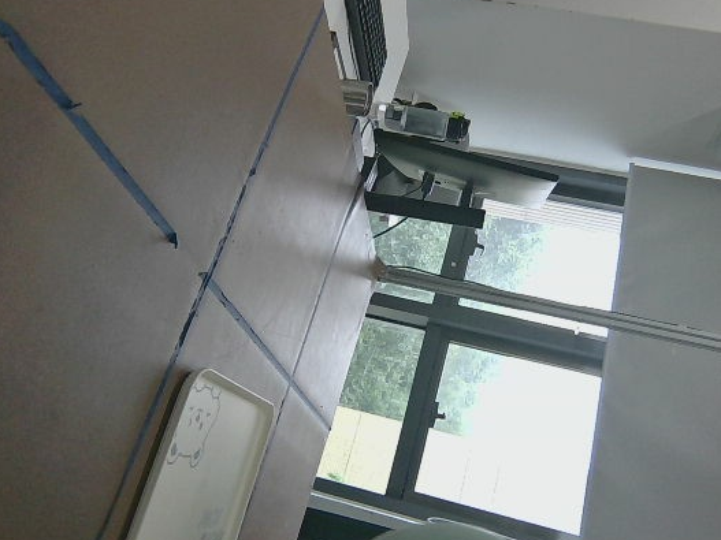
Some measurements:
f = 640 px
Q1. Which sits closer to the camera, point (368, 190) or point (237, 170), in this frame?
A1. Point (237, 170).

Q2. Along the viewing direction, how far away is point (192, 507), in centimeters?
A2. Approx. 73.9 centimeters.

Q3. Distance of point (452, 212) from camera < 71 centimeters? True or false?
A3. False.

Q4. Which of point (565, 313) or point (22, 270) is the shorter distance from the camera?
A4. Point (22, 270).

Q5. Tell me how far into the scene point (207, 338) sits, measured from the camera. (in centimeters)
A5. Approx. 68.9 centimeters.

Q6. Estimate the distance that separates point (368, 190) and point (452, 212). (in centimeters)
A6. Approx. 18.0 centimeters.

